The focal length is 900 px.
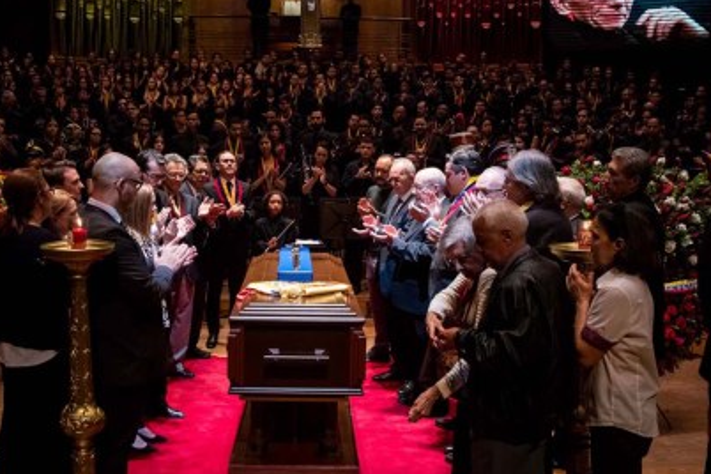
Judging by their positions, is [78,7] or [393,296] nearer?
[393,296]

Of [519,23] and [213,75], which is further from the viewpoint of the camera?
[519,23]

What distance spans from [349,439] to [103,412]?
5.30ft

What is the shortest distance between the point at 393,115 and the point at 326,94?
1428mm

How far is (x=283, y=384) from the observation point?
429 cm

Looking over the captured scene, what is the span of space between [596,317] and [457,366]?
20.5 inches

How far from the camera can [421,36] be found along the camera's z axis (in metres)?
18.3

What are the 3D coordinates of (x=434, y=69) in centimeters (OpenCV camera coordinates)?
(142, -303, 1630)

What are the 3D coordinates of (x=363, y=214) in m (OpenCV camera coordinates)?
(0.05, -0.15, 6.19)

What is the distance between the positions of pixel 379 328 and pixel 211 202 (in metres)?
1.60

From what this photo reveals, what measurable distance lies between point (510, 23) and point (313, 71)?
6536mm

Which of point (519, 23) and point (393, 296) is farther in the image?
point (519, 23)

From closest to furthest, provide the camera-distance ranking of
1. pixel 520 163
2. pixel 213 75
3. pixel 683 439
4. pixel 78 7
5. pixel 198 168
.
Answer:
1. pixel 520 163
2. pixel 683 439
3. pixel 198 168
4. pixel 213 75
5. pixel 78 7

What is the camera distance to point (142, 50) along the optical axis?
17.7 meters

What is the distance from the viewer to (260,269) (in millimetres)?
5483

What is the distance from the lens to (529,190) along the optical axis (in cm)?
397

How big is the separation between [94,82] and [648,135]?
748 cm

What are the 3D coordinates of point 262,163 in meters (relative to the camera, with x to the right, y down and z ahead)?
(-0.92, -0.72, 8.86)

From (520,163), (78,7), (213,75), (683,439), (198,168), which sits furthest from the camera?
(78,7)

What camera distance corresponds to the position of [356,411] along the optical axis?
19.0 ft

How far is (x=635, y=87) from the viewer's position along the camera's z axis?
13.0m

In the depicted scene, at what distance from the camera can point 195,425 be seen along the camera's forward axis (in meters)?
5.44

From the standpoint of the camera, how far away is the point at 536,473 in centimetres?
314
